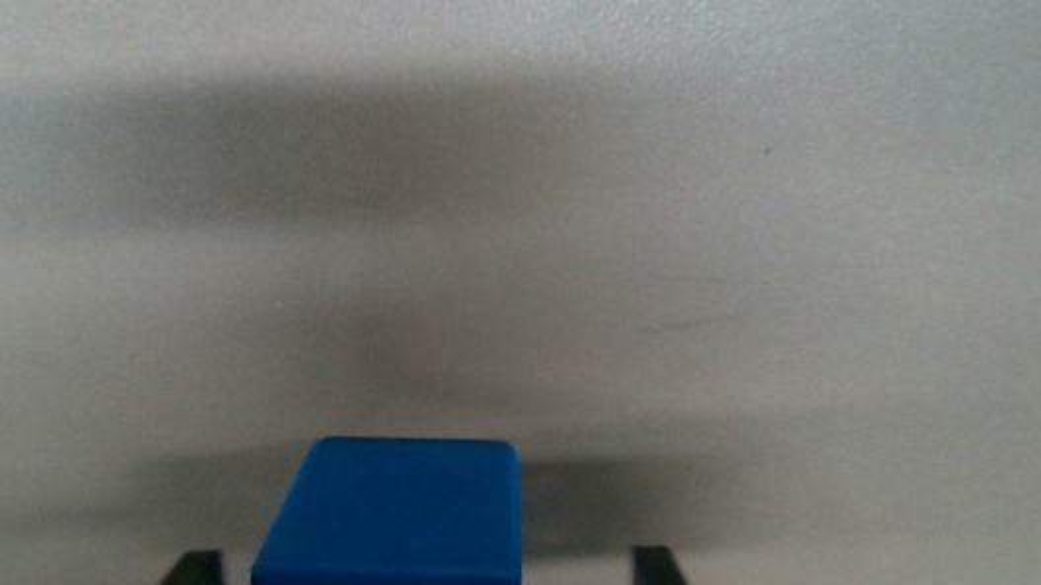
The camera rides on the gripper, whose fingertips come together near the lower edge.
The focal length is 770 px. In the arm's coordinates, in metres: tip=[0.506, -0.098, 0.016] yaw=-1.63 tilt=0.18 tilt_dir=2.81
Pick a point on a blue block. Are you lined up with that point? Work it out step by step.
Blue block: at (388, 566)
Going straight down, the gripper lands at: (428, 566)
Error right in the image: about -0.003 m
Error up in the image: about 0.020 m
Image right, in the arm's axes = (cos(yaw), sin(yaw)) = (cos(-1.63), sin(-1.63)) = (-0.059, -0.998)
Image up, in the arm's axes = (-sin(yaw), cos(yaw)) = (0.998, -0.059)
Move = error right * image right + error up * image up = -0.003 * (-0.059, -0.998) + 0.020 * (0.998, -0.059) = (0.020, 0.002) m
New position = tip + move = (0.506, -0.098) + (0.020, 0.002) = (0.526, -0.096) m
Distance to move = sqrt(0.020^2 + 0.002^2) = 0.02010 m
Lined up (within 0.02 m)? 0.02010 >= 0.02, so no
